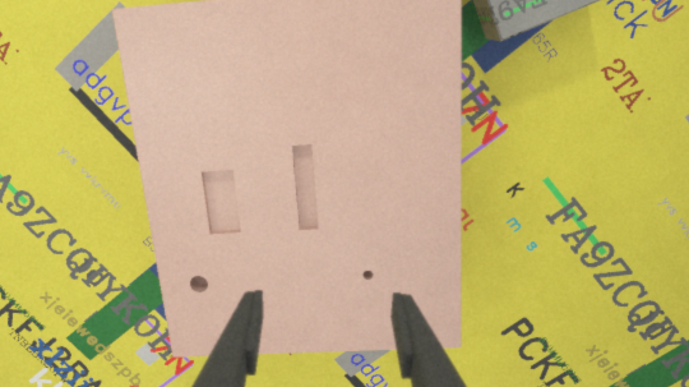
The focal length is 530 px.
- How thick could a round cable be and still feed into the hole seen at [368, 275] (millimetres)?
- About 4 mm.
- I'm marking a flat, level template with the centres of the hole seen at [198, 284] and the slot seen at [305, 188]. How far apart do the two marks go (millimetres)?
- About 67 mm.
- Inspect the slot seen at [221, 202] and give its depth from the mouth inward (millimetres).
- About 3 mm.
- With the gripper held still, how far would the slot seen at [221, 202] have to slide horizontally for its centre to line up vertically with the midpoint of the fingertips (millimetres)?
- About 47 mm.
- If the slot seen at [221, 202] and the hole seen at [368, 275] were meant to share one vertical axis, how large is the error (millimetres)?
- About 71 mm.
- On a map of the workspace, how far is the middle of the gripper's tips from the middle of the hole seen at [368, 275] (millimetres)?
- About 47 mm.
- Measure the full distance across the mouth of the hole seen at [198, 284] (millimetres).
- About 8 mm.
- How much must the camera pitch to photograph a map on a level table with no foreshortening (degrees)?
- About 20°.
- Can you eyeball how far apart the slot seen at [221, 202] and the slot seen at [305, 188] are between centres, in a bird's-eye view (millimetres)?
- About 37 mm.
